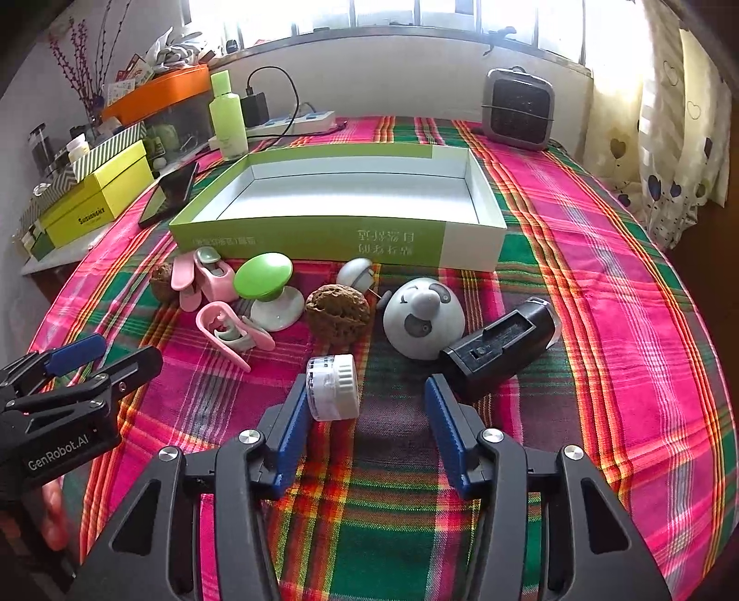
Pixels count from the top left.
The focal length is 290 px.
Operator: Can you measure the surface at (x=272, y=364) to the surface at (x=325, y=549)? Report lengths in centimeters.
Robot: ~9.3 cm.
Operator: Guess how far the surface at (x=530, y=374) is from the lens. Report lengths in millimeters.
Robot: ~124 mm.
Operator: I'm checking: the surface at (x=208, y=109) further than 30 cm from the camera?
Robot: Yes.
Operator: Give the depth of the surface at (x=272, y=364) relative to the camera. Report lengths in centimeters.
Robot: ~13.8 cm.
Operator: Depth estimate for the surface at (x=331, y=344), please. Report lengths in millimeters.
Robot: ~144 mm.
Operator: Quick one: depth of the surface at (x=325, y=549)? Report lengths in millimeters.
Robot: ~81 mm.
